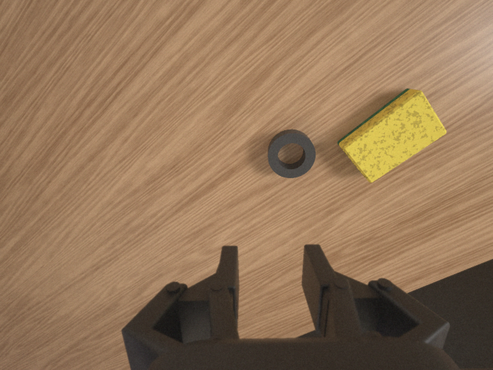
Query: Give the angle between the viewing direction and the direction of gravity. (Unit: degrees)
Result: Around 26°.
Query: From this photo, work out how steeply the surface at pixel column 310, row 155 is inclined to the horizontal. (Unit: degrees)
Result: Around 0°.
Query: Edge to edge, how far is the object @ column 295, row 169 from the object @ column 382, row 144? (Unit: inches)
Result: Around 1 inch.
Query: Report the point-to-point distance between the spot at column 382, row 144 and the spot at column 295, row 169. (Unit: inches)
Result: Around 4 inches.
